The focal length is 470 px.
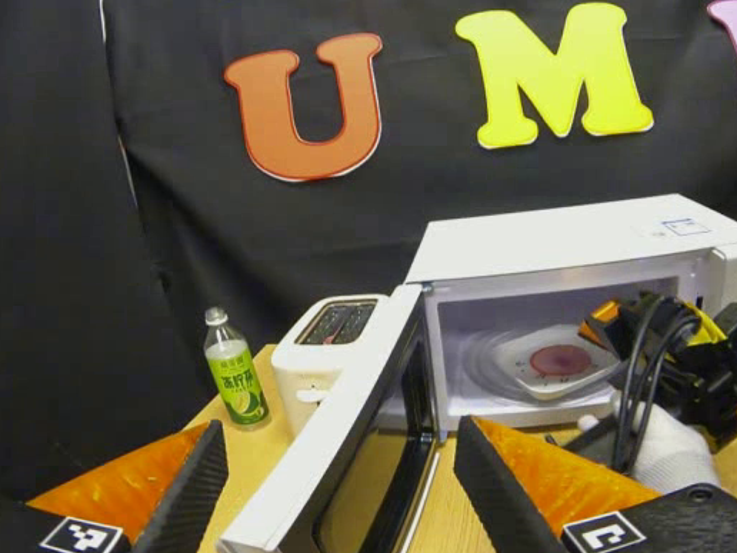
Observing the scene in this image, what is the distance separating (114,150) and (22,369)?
0.49 meters

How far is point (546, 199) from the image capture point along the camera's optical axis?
2.534 feet

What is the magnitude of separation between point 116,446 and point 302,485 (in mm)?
790

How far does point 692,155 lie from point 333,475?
33.65 inches

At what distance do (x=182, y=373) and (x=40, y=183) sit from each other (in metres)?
0.52

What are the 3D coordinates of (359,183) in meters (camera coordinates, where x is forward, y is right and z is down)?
(0.792, -0.016, -0.186)

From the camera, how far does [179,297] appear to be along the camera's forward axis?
88.7 centimetres

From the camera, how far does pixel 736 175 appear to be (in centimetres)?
65.2

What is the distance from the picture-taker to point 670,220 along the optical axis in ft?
1.52

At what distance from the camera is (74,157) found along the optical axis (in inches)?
26.32

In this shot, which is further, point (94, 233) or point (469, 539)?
point (94, 233)

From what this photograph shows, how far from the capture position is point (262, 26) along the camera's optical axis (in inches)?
28.23

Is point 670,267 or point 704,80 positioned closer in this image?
point 670,267

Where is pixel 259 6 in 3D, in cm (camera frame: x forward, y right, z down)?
(70.5, -20.6, -57.6)

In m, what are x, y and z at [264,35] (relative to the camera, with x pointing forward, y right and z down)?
(0.722, -0.192, -0.506)

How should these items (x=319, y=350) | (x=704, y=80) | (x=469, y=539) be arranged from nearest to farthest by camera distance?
1. (x=469, y=539)
2. (x=319, y=350)
3. (x=704, y=80)

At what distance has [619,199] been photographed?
0.75m

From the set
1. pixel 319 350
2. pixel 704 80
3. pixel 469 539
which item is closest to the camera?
pixel 469 539

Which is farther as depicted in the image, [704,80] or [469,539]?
[704,80]

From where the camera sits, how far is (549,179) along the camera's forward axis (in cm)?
76.1

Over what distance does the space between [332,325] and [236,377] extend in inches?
5.62

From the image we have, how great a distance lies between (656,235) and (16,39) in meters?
1.03

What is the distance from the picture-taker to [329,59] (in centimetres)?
73.2
